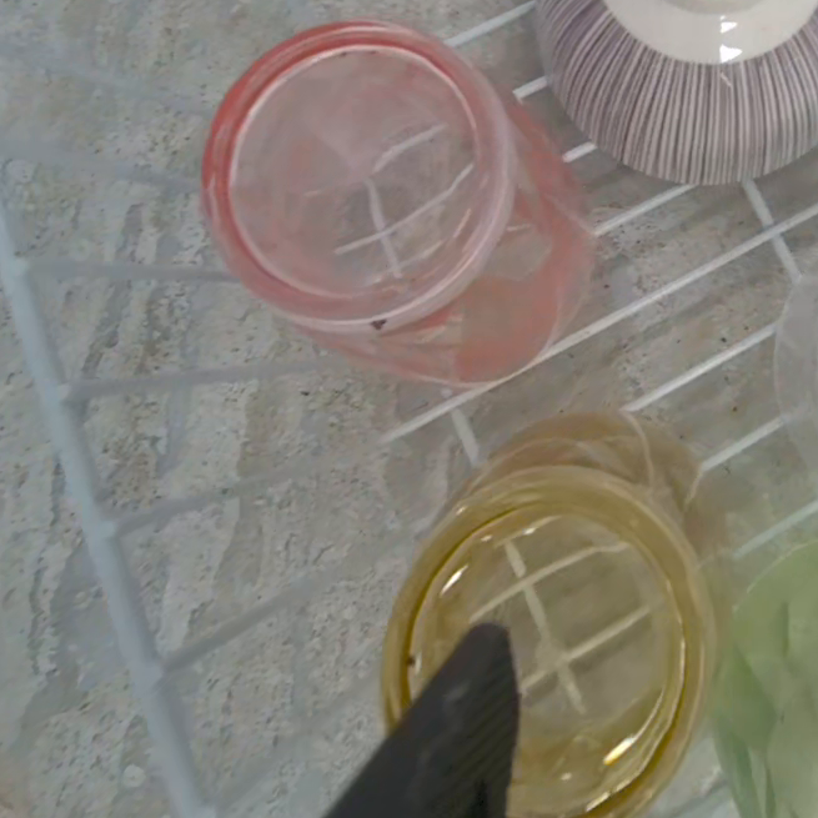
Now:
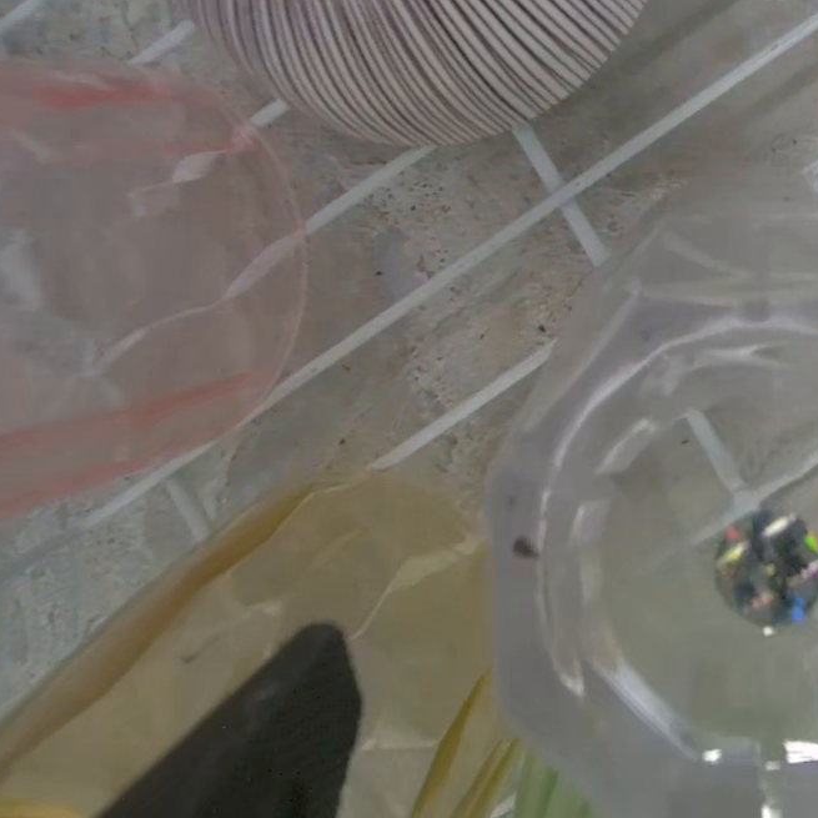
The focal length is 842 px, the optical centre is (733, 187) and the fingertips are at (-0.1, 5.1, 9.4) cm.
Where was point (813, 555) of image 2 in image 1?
out of view
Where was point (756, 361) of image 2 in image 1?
out of view
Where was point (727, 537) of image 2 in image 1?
out of view
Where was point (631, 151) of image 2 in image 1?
[805, 216]
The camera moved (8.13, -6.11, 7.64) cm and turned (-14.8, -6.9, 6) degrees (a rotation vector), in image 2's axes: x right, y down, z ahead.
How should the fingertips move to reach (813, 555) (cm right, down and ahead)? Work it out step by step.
In image 1: out of view, so can't triangulate
Estimated depth ≈ 9.9 cm
Right of the camera ≈ 0.9 cm
Down from the camera ≈ 4.0 cm
Offset = (right, down, depth) − fingertips = (0.9, 4.0, 9.9) − (-0.1, 5.1, 9.4) = (1.0, -1.1, 0.5) cm
Between the fingers? maybe
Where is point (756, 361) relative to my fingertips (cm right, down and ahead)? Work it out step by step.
In image 1: out of view, so can't triangulate
Estimated depth ≈ 9.8 cm
Right of the camera = (x − centre x) × depth ÷ focal length = (756 − 733) × 9.8 ÷ 842 = 0.3 cm
Down from the camera = (y − centre y) × depth ÷ focal length = (361 − 187) × 9.8 ÷ 842 = 2.0 cm
Offset = (right, down, depth) − fingertips = (0.3, 2.0, 9.8) − (-0.1, 5.1, 9.4) = (0.4, -3.1, 0.4) cm
Between the fingers? no
